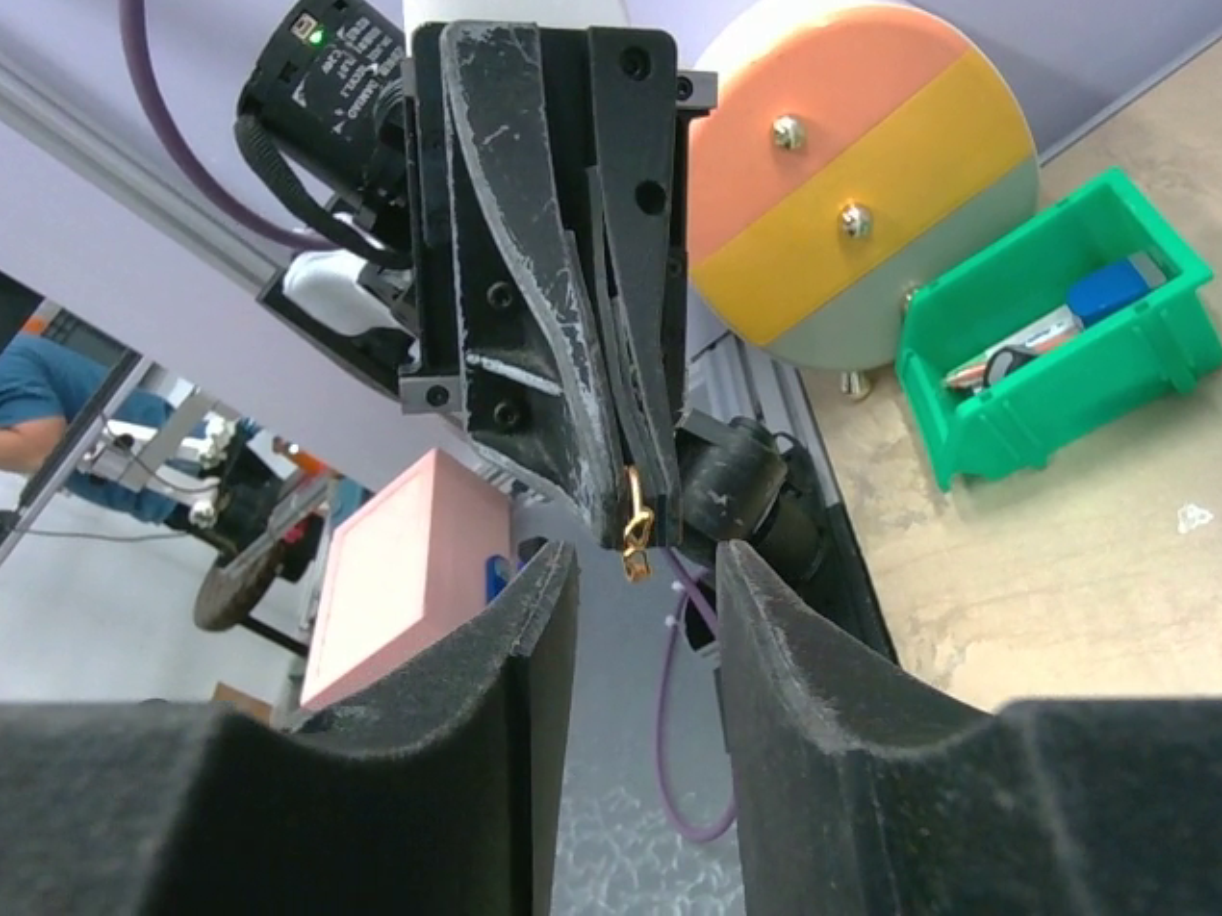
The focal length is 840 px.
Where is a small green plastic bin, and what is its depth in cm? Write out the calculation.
Position in the image: (997, 430)
Opposite edges: (918, 425), (1193, 252)
Apparent span = sqrt((1193 - 918)^2 + (425 - 252)^2) = 325 px
Physical span: about 17.8 cm
Distance = focal length * physical span / apparent span = 840 * 17.8 / 325 = 46.0 cm
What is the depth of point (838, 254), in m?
0.558
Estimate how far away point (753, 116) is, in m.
0.511
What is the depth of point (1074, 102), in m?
0.680
